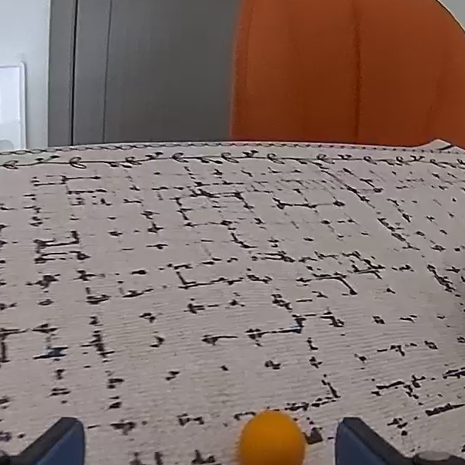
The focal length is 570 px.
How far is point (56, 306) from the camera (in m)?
0.25
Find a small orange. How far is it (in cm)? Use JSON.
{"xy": [273, 446], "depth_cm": 18.5}
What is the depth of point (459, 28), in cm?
76.6
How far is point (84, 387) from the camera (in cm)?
21.3
